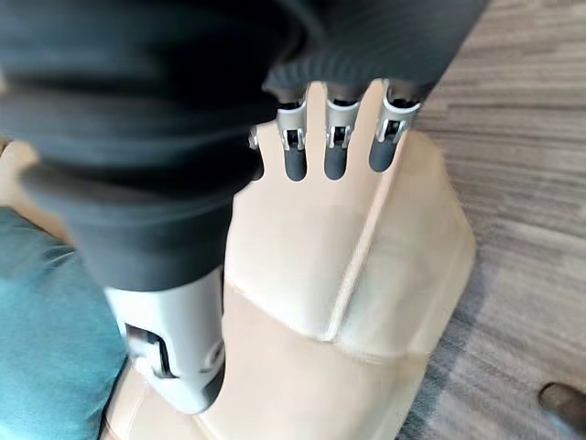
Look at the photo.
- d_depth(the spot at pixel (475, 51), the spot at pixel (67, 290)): 0.188 m
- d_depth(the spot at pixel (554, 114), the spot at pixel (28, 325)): 0.082 m
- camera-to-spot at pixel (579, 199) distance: 0.505 m
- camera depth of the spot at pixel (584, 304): 0.468 m
